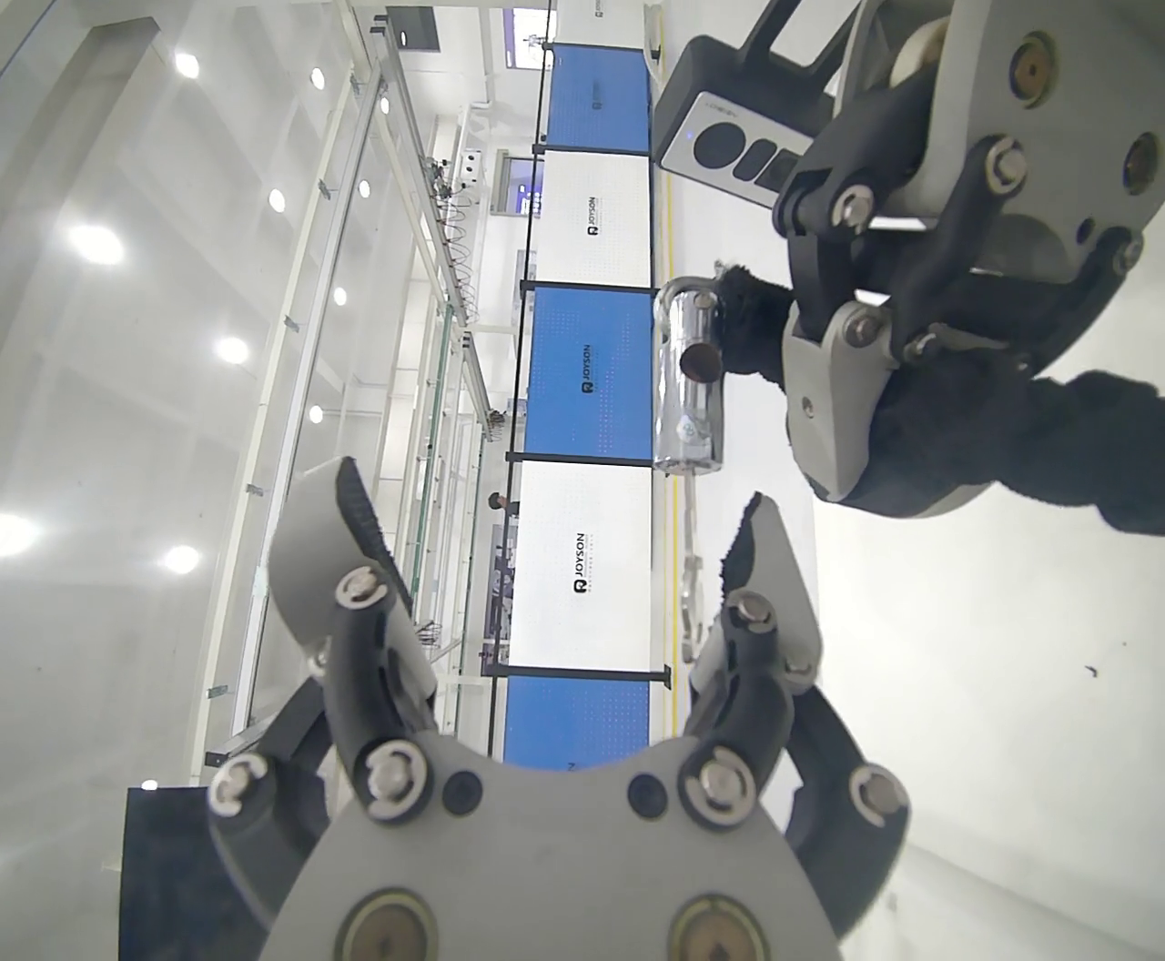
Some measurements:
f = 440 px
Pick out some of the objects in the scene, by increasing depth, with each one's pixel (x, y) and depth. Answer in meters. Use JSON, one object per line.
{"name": "blue partition panel", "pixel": [552, 723], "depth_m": 2.729}
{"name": "white partition panel", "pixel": [582, 598], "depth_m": 2.891}
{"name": "blue partition panel", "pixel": [589, 391], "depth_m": 3.218}
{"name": "white partition panel", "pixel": [594, 224], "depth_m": 3.563}
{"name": "blue partition panel", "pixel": [600, 97], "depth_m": 3.800}
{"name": "white partition panel", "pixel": [616, 23], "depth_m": 3.969}

